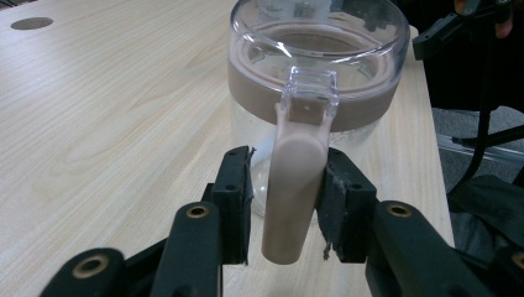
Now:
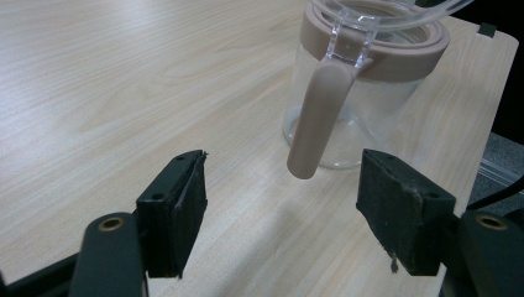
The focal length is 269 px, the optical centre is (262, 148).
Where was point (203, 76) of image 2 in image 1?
[121, 146]
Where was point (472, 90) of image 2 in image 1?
[403, 86]
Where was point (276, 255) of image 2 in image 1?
out of view
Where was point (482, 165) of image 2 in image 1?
hidden
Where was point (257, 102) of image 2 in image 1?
[197, 162]
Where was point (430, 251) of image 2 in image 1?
on the gripper
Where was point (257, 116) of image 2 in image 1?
[203, 182]
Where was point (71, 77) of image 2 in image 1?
out of view
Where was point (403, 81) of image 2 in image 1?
[371, 123]
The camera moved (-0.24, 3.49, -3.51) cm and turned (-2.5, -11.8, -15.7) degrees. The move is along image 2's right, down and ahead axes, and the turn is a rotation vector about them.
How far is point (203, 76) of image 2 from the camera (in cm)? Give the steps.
Same point in image 1: (121, 146)
Lens distortion: small
With the camera's turn undone = (121, 146) rotated by (2.5, 11.8, 15.7) degrees = (191, 107)
Parallax in y = 107 - 76 = 31 px
Pixels from centre = 107 - 148 = -41 px
Depth = (focal length * move down - pixels from centre * move ahead) / parallax = (269 * 3.49 - (-41) * (-3.51)) / 31 = (938.81 - 143.91) / 31 = 794.9 / 31 = 25.6 cm
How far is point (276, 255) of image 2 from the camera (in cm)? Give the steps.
Same point in image 1: out of view, so can't triangulate
Depth: about 14.9 cm
